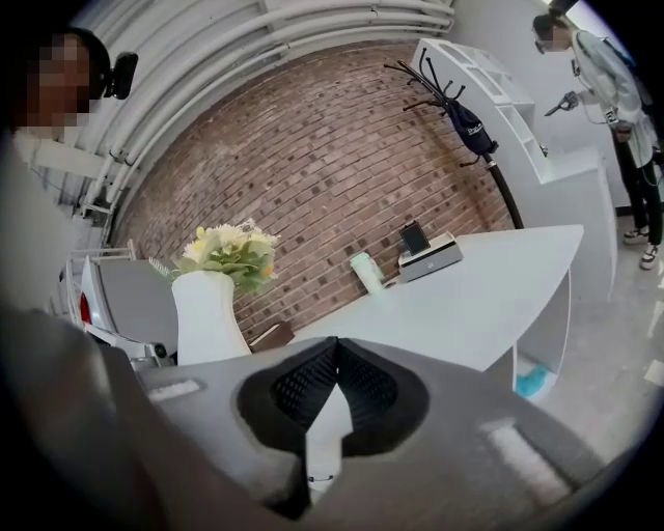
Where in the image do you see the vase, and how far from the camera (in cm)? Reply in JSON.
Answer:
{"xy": [208, 317], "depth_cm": 13.3}

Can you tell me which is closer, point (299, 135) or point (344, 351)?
point (344, 351)

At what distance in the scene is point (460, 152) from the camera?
0.724m

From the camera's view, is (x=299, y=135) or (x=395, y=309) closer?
(x=395, y=309)

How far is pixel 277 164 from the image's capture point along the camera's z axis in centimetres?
77.6

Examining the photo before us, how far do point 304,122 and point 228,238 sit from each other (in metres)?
1.003

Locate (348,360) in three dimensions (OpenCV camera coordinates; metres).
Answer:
(0.009, 0.062, 0.090)

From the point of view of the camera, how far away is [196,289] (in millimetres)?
137

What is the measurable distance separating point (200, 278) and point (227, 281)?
3.2 centimetres

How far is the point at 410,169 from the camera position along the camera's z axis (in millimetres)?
752

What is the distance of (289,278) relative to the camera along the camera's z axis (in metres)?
0.818

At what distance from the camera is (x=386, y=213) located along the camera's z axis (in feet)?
2.545

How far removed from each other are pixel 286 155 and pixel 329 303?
865 millimetres

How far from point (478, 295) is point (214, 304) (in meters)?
0.514

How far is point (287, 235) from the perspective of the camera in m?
0.802

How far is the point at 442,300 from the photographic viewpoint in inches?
15.16

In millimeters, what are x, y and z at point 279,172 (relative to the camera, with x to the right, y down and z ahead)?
(-304, -505, 779)

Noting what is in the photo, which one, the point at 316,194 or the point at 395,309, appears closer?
the point at 395,309
